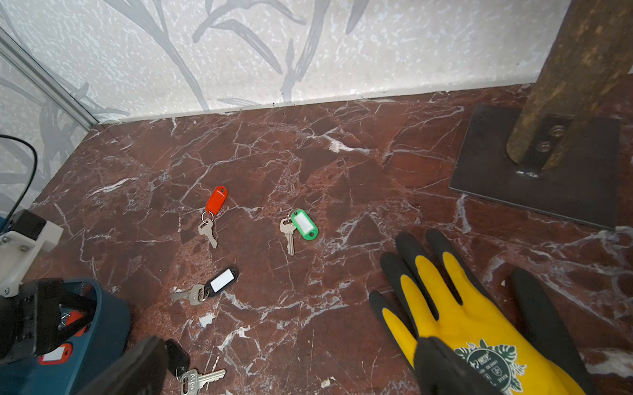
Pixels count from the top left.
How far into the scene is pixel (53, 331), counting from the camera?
23.5 cm
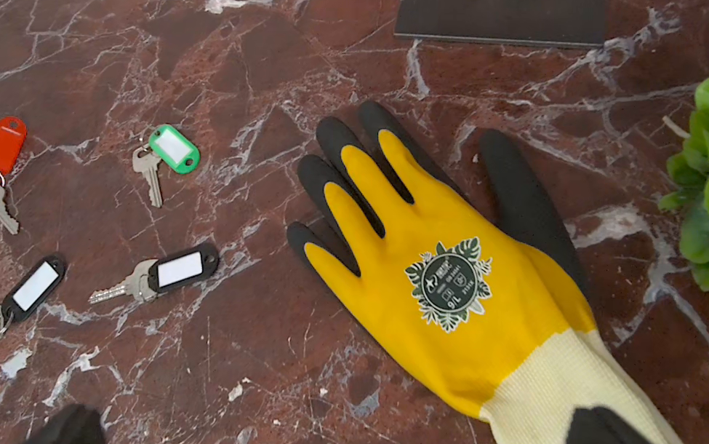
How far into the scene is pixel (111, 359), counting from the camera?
31.9 cm
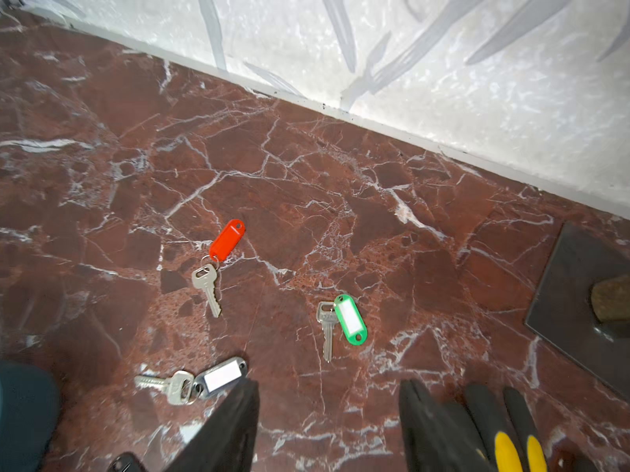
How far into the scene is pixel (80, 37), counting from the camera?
42.5 cm
